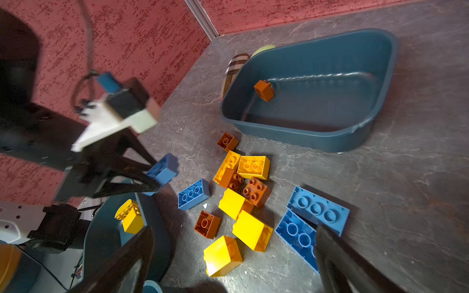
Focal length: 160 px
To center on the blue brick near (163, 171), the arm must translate left.
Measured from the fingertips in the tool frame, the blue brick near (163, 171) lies 0.093 meters to the left, 0.052 meters down and 0.130 meters forward.
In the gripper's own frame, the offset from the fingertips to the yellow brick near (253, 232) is 0.030 meters to the right, 0.104 meters down and 0.077 meters forward.
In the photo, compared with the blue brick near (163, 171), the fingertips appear lower.
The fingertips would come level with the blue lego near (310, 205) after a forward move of 0.088 meters.
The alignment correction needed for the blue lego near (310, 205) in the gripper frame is 0.101 meters to the right and 0.073 meters down.
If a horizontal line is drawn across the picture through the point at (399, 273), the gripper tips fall above it.
